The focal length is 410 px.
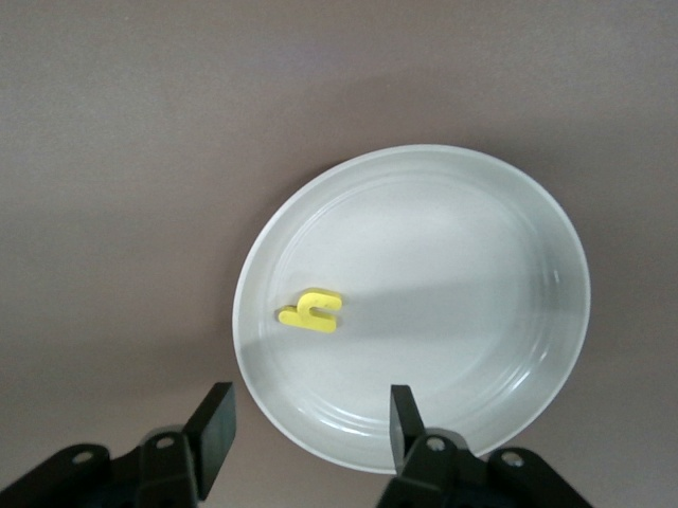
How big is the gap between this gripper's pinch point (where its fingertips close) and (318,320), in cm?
7.7

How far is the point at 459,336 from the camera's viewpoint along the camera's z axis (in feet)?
0.820

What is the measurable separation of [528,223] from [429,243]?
0.054 m

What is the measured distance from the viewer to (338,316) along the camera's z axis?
0.241 metres

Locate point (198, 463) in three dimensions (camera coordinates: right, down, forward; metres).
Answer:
(-0.042, 0.061, 0.119)

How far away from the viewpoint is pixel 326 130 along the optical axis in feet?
0.714

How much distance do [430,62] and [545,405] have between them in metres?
0.207

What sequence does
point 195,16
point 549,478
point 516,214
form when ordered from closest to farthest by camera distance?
point 549,478 < point 195,16 < point 516,214

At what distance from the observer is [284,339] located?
24.0 cm

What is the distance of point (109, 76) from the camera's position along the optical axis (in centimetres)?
20.5

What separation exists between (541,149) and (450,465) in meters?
0.185

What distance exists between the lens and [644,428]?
28.4 cm

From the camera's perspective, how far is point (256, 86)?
210 millimetres

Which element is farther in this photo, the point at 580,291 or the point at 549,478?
the point at 580,291

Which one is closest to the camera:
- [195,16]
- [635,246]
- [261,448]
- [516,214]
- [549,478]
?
[549,478]

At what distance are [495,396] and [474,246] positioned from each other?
0.099 m

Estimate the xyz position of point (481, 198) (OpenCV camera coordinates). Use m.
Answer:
(0.076, -0.031, 0.221)

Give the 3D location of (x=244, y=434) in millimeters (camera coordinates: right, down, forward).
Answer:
(-65, 119, 270)

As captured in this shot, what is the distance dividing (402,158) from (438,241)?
0.054m

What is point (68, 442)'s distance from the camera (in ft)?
0.871

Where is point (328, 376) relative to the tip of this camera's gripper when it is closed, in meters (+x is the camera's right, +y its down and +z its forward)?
(0.003, 0.014, 0.088)

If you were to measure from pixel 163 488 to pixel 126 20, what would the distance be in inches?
8.25

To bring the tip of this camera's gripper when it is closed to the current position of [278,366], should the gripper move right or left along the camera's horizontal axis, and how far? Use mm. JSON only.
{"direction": "left", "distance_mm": 27}

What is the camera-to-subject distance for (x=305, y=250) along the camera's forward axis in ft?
0.741

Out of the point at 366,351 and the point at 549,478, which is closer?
the point at 549,478

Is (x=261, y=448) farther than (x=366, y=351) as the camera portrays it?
Yes

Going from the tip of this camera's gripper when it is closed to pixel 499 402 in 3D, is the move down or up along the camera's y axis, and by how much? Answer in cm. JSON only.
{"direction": "down", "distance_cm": 3.3}
